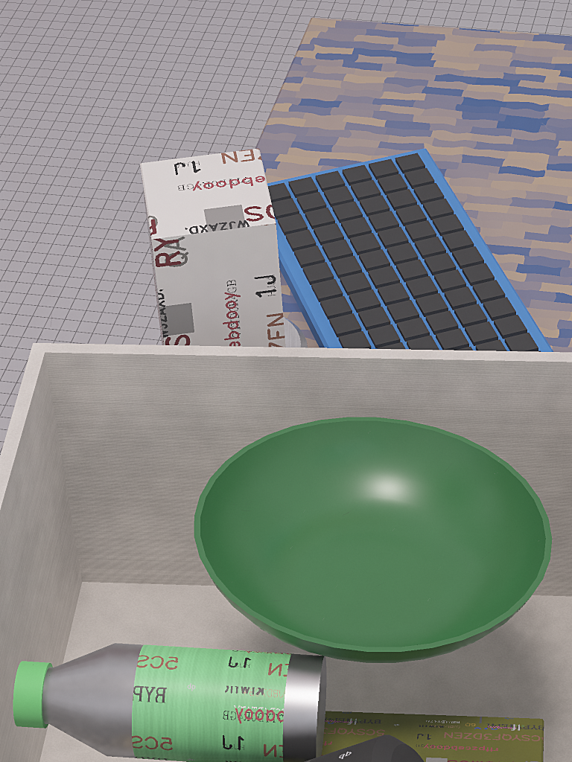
Q1. How far from the camera would you say the bottle near [181, 702] is? A rough figure will do.
A1. 106 centimeters

Q2. Determine whether point [344, 369] or point [333, 90] is closer to the camera.
A2. point [344, 369]

Q3. So how far away from us is the bowl near [372, 538] in this picture? A rough figure will do.
A3. 117 centimeters

Q4. Between point [344, 369] and the bowl near [372, 538], how far is it? A rough figure will do.
A4. 9 centimeters

Q5. Is point [485, 402] at less than 60 centimeters from the camera?
A5. no

Q6. What's farther from the viewpoint: point [395, 59] or point [275, 92]?
A6. point [275, 92]

Q7. From the camera's point of view, which is nearer: point [264, 558] or point [516, 321]?
A7. point [264, 558]

